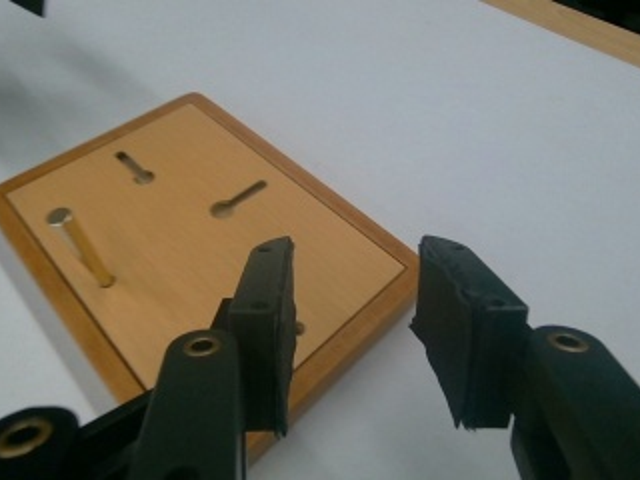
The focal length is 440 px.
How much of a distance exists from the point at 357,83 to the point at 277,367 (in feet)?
0.84

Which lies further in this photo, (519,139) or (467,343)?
(519,139)

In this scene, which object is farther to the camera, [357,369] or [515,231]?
[515,231]

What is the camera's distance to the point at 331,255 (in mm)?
182

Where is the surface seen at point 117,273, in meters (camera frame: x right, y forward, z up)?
(-0.082, 0.176, -0.013)

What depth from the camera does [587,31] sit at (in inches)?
13.95

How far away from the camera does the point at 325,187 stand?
0.20 meters

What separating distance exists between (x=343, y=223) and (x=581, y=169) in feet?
0.51

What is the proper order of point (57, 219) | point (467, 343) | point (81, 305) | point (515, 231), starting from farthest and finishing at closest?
point (515, 231), point (81, 305), point (57, 219), point (467, 343)

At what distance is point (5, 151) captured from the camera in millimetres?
245

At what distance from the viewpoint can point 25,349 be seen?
0.581ft

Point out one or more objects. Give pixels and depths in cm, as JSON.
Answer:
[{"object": "brass pin", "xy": [81, 247], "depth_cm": 15.5}, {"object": "board", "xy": [197, 231], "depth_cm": 18.9}]

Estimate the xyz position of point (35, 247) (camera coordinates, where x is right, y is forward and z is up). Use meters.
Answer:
(-0.122, 0.185, -0.003)

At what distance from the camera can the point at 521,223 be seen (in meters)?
0.22

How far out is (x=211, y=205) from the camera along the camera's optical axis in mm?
198

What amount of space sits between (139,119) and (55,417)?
8.19 inches

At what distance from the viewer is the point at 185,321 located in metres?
0.16

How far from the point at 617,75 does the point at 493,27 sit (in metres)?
0.10
